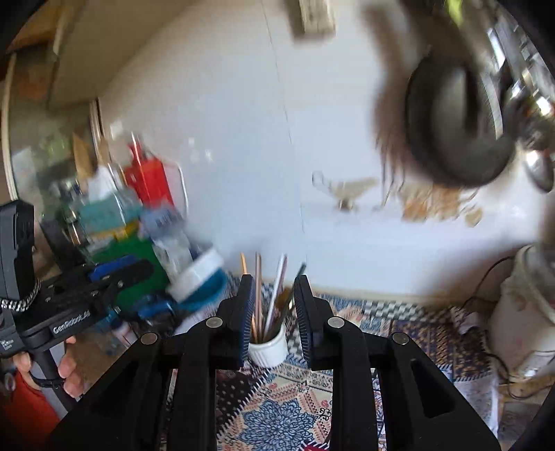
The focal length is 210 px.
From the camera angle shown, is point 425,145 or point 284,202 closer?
point 425,145

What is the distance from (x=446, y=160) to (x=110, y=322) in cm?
82.4

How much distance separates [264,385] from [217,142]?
54.4 centimetres

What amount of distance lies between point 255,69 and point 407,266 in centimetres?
52.5

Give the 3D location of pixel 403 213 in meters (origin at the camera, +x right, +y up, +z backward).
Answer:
(0.254, 0.030, -0.356)

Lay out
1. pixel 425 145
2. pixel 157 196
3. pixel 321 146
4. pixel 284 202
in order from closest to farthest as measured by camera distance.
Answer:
pixel 425 145 → pixel 321 146 → pixel 284 202 → pixel 157 196

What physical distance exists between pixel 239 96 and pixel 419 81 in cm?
34.8

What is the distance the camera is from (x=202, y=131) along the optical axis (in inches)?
18.59

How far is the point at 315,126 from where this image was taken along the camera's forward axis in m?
0.36

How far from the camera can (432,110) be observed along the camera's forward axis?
196 millimetres

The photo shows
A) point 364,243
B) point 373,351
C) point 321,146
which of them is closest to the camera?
point 373,351

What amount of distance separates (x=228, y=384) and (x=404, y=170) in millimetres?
537

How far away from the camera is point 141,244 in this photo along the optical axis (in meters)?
0.52

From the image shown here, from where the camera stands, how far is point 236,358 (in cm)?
6.4

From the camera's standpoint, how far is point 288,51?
0.30m

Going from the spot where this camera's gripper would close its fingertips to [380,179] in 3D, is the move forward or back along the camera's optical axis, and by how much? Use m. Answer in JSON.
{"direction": "forward", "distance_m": 0.222}

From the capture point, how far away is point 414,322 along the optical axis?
385 millimetres

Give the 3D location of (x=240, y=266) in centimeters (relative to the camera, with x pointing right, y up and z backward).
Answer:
(-9.4, -11.3, -64.1)

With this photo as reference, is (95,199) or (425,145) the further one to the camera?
(95,199)

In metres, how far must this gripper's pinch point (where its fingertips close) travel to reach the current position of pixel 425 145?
0.30

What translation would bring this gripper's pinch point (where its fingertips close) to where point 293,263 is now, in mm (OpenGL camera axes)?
(55, -49, -410)

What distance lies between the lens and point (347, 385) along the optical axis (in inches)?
1.77

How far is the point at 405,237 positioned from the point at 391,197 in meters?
0.09

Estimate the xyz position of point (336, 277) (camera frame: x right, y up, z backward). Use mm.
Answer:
(159, -118, -501)

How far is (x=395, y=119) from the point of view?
0.28 meters

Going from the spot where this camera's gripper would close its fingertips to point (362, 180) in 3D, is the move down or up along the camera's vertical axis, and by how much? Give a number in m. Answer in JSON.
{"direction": "up", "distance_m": 0.127}

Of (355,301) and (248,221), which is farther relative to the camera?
(248,221)
